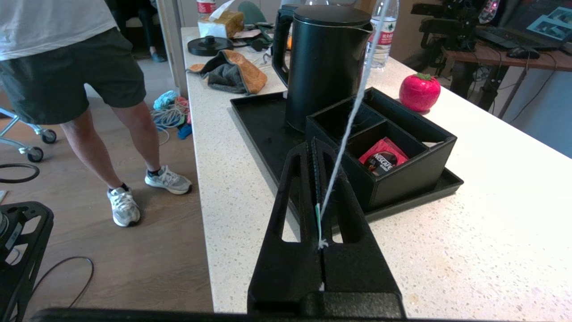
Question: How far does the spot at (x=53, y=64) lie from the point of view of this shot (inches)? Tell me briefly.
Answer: Measured from the camera, the spot at (x=53, y=64) is 35.6 inches away.

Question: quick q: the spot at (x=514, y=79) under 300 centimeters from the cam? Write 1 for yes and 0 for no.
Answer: 1

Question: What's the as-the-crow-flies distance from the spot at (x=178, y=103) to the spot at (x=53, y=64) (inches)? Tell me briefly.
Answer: The spot at (x=178, y=103) and the spot at (x=53, y=64) sit about 50.6 inches from each other.

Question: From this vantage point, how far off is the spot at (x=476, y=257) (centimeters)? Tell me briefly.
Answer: The z-distance from the camera to the spot at (x=476, y=257) is 31.2 centimeters.

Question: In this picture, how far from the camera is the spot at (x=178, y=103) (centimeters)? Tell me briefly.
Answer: The distance between the lens and the spot at (x=178, y=103) is 218.1 centimeters.

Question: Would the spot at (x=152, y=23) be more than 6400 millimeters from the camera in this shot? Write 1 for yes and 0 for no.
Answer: 0

